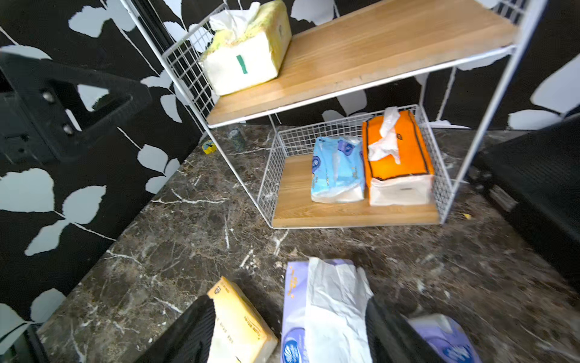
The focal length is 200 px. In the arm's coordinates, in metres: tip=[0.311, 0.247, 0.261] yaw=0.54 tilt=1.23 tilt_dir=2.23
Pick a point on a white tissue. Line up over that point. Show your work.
White tissue: pixel (339, 292)
Where the gripper would land: (337, 351)
Offset right in the picture ≈ 0.011 m
Offset up in the picture ≈ 0.052 m
Picture right, in the arm's axes = (cos(yaw), sin(yaw)) = (cos(0.54), sin(0.54)) = (0.858, 0.514)
Picture up, in the arm's axes = (-sin(yaw), cos(yaw)) = (-0.514, 0.858)
Move = offset right × picture right + offset up × picture up = 0.011 × (0.858, 0.514) + 0.052 × (-0.514, 0.858) = (-0.017, 0.050) m
Goal = tip + move = (0.311, 0.247) + (-0.017, 0.050) = (0.294, 0.297) m
Length of the move = √((-0.017)² + 0.050²) = 0.053 m
Lined up before the move (within 0.02 m)? 0.053 ≥ 0.02, so no
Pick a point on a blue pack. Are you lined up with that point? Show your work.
Blue pack: pixel (337, 159)
Where the gripper would land: (337, 351)
Offset right in the picture ≈ 0.042 m
Offset up in the picture ≈ 0.277 m
Picture right, in the arm's axes = (cos(yaw), sin(yaw)) = (cos(0.54), sin(0.54)) = (0.858, 0.514)
Picture up, in the arm's axes = (-sin(yaw), cos(yaw)) = (-0.514, 0.858)
Move = offset right × picture right + offset up × picture up = 0.042 × (0.858, 0.514) + 0.277 × (-0.514, 0.858) = (-0.106, 0.259) m
Goal = tip + move = (0.311, 0.247) + (-0.106, 0.259) = (0.205, 0.506) m
Length of the move = √((-0.106)² + 0.259²) = 0.280 m
Lined up (within 0.02 m)? 0.280 ≥ 0.02, so no
